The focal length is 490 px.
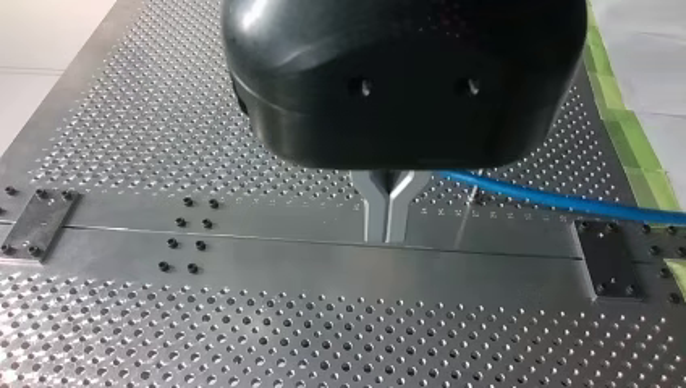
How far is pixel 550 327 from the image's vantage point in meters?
0.484

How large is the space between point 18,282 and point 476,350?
0.465 meters

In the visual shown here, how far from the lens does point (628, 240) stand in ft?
1.817

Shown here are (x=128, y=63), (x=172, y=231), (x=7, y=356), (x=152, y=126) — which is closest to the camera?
(x=7, y=356)

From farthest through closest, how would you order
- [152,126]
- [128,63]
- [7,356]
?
[128,63], [152,126], [7,356]

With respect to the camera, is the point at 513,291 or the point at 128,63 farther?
the point at 128,63

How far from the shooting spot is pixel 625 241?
551 millimetres

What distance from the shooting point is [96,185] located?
59.4cm

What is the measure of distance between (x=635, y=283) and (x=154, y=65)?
2.318 feet

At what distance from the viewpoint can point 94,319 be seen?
1.576 ft

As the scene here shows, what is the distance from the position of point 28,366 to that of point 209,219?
0.220 meters

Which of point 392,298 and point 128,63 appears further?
point 128,63

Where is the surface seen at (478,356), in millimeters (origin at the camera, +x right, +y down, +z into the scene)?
(122, 139, 465)

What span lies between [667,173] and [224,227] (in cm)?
55.1

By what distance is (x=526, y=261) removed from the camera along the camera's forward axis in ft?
1.752

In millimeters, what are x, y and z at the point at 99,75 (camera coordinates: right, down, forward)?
(-370, -200, 734)

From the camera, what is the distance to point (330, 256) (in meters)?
0.533

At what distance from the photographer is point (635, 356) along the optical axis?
468 mm

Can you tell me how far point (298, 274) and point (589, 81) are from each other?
1.780 ft

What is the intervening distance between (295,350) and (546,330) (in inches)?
9.62

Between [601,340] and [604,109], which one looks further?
[604,109]

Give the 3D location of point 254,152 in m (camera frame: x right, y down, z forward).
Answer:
(-0.121, -0.073, 0.636)

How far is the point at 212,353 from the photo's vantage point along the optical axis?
0.460 meters
